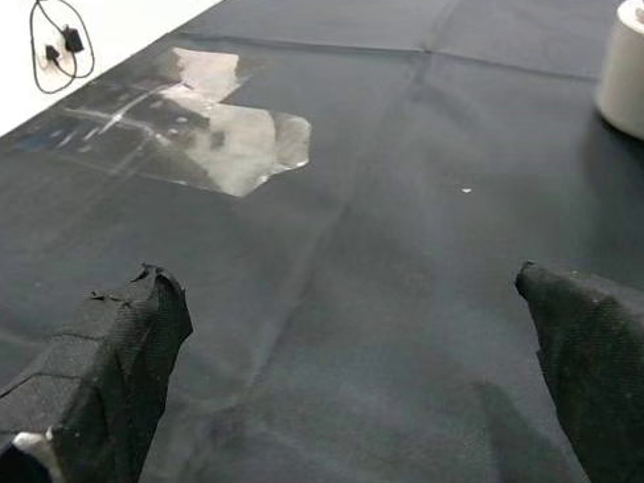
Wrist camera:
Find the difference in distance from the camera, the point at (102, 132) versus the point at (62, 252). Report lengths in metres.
0.061 m
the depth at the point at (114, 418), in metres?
0.074 m
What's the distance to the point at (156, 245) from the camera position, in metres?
0.190 m
